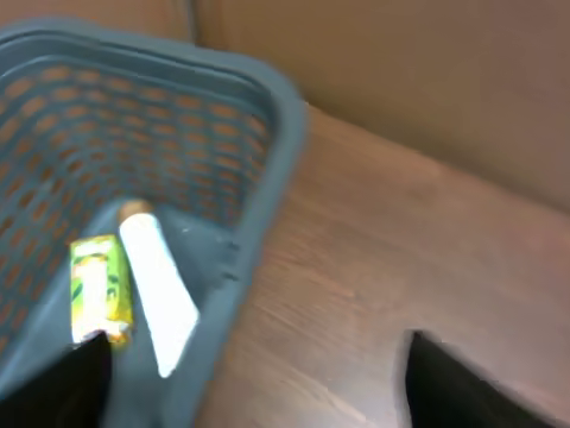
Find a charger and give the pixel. not visible
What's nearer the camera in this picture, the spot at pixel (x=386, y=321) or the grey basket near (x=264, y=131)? the grey basket near (x=264, y=131)
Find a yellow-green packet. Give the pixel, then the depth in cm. (x=97, y=285), 42.1 centimeters
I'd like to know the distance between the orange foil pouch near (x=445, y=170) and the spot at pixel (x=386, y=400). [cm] not in frame
